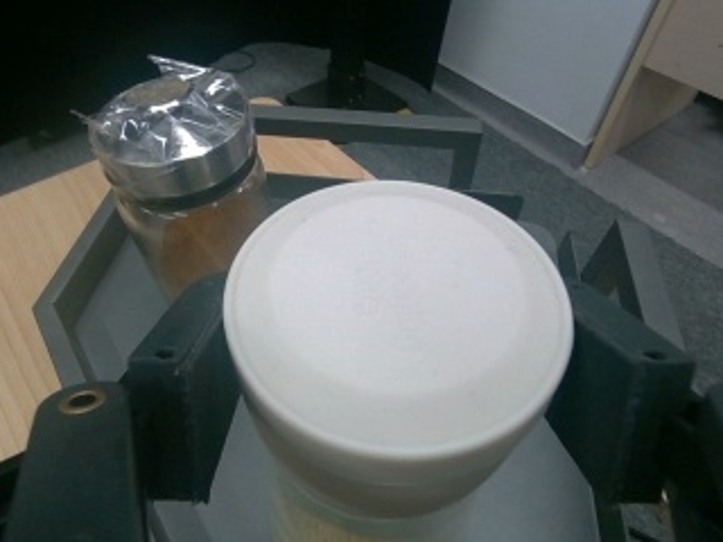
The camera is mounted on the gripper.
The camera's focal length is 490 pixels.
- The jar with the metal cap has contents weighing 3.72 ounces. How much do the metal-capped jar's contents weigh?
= The contents of the metal-capped jar weigh 3.72 ounces.
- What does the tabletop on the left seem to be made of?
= Light wood or wood laminate.
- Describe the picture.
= Dark gripper jaws are on either side of a white-topped container at a gray tray, with a plastic-wrapped metal-capped jar of brown contents behind it and a carpeted floor beyond.
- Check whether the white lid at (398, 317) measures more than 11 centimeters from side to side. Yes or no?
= No
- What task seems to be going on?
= The gripper seems to be grasping or releasing a container over a gray tray.
